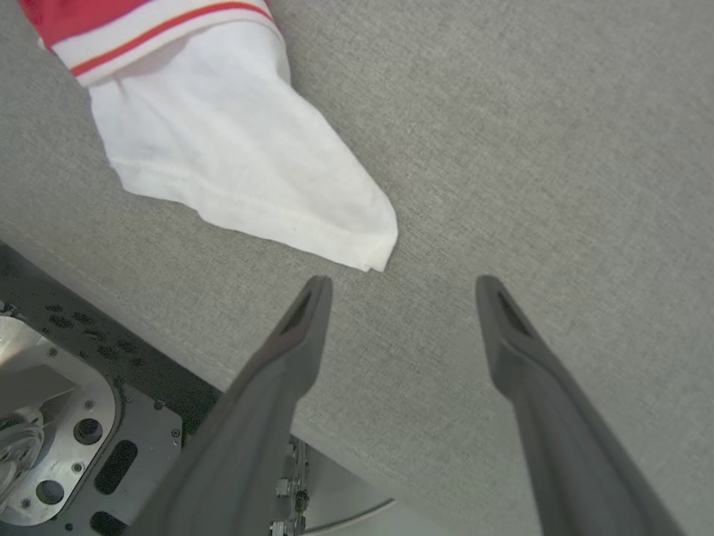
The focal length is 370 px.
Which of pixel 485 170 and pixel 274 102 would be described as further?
pixel 485 170

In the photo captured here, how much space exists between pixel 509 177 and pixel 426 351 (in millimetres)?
97

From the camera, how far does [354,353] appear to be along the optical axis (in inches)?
7.18

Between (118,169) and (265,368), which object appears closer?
(265,368)

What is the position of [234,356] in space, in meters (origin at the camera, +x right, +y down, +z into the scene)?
(-0.061, 0.044, 0.190)

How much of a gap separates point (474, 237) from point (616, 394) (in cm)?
11.7

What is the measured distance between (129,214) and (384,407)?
0.513 feet

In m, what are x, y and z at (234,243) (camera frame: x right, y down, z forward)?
(-0.059, -0.012, 0.183)

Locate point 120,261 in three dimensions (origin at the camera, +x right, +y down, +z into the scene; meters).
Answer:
(-0.115, -0.003, 0.189)

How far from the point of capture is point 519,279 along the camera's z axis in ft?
0.58

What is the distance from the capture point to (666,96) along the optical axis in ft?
0.58

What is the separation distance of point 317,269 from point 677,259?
19.5cm

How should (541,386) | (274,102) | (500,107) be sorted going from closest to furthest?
1. (541,386)
2. (274,102)
3. (500,107)

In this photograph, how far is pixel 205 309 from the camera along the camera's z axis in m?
0.19

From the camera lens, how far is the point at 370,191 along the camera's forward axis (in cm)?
16.7

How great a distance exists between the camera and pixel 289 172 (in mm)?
167

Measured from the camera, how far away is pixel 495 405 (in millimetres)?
183

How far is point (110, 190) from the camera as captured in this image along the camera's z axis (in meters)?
0.18

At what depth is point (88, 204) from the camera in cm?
18.7

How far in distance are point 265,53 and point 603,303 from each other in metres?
0.20

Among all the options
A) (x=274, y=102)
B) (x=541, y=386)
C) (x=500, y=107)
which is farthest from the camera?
(x=500, y=107)

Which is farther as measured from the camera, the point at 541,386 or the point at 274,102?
the point at 274,102

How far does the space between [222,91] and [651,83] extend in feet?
0.72
